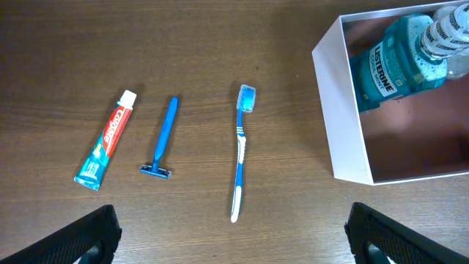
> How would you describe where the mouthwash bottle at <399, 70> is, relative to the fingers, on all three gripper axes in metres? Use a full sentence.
The arm brings its fingertips to the mouthwash bottle at <399, 70> by translating the gripper 0.160 m right, 0.026 m up and 0.162 m forward.
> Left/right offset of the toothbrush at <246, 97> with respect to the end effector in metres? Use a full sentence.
Lining my fingers up with the toothbrush at <246, 97> takes a sideways move of 0.016 m right.
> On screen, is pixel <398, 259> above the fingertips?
No.
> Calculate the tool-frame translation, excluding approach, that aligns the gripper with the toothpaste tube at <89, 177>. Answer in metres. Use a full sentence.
The sideways and vertical offset from the gripper's axis to the toothpaste tube at <89, 177> is 0.197 m left and 0.123 m down.
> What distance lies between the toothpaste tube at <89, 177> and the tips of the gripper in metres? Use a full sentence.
The gap from the gripper tips to the toothpaste tube at <89, 177> is around 0.300 m.
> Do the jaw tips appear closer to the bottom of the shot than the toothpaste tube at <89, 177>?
Yes.
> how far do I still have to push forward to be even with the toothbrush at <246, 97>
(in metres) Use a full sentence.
The along-axis distance from the fingertips to the toothbrush at <246, 97> works out to 0.250 m.
